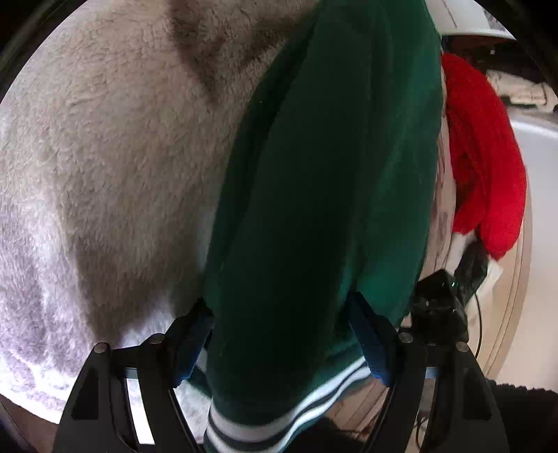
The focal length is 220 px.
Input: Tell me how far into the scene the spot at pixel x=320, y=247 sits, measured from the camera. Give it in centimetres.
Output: 9.3 centimetres.
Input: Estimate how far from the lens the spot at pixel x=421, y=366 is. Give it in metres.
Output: 0.055 metres.
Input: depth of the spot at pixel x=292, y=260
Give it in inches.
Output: 3.6 inches.
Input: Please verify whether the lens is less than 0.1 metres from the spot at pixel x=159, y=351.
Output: Yep.
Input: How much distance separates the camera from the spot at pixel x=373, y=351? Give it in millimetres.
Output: 80 millimetres.
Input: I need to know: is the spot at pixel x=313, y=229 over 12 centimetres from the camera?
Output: Nope.
